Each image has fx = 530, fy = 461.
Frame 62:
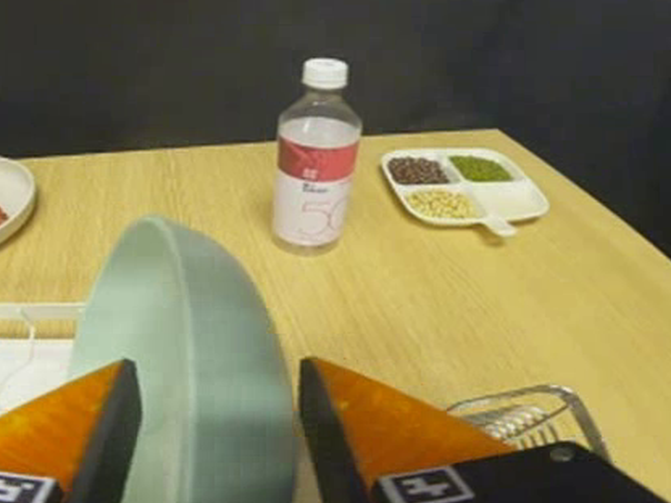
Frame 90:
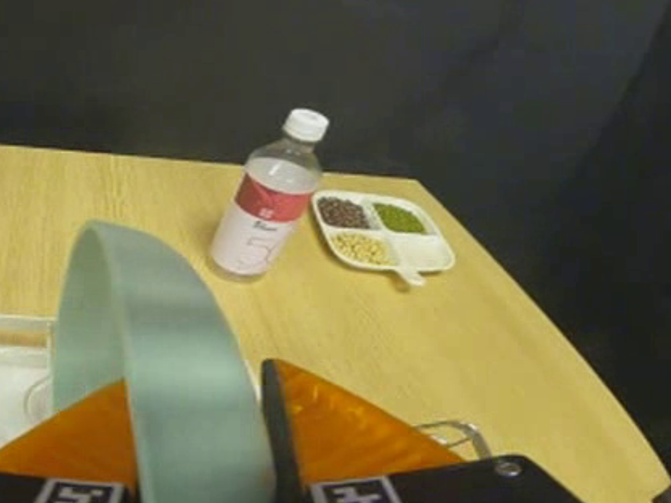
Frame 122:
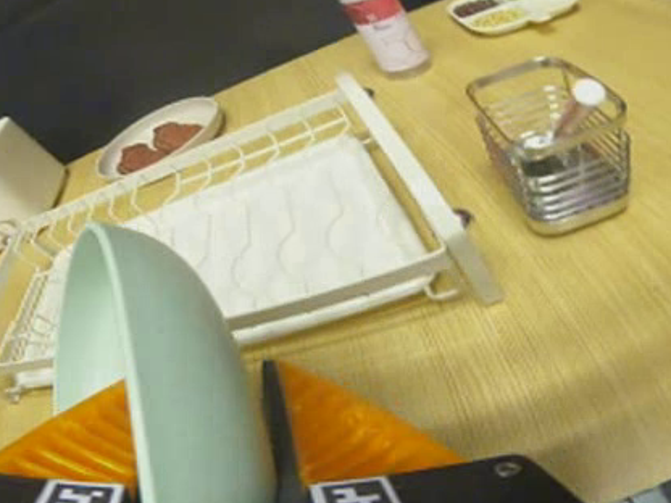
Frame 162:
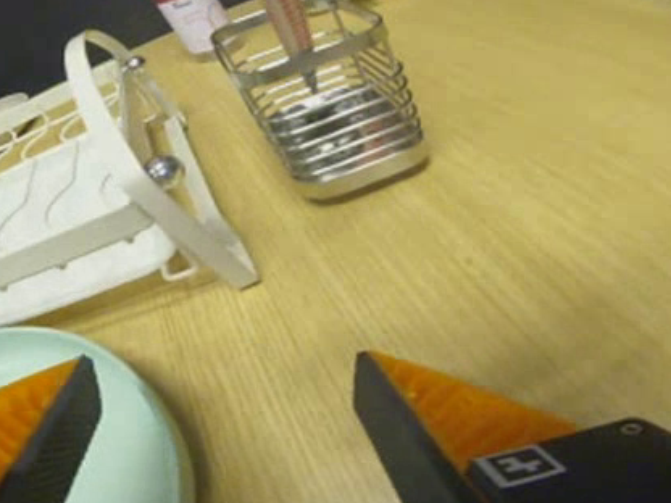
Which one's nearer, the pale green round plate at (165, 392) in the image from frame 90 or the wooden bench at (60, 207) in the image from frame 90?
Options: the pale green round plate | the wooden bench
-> the pale green round plate
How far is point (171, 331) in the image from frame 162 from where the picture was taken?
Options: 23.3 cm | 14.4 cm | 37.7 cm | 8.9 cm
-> 23.3 cm
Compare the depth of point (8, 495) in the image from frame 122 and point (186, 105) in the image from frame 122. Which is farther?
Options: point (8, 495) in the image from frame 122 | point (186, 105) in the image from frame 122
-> point (186, 105) in the image from frame 122
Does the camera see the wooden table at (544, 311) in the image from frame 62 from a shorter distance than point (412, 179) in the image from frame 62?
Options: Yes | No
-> Yes
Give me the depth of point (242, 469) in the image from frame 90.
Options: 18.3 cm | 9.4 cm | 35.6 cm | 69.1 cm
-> 9.4 cm
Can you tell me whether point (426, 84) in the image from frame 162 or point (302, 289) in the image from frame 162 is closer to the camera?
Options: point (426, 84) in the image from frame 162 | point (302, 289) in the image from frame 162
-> point (302, 289) in the image from frame 162
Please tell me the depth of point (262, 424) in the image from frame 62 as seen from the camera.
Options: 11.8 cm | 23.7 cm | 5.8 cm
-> 11.8 cm
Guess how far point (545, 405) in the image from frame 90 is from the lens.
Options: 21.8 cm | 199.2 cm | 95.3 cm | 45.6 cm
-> 45.6 cm
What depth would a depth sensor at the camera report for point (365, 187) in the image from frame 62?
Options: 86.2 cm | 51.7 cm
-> 51.7 cm
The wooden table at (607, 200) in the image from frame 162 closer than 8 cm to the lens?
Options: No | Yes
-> No
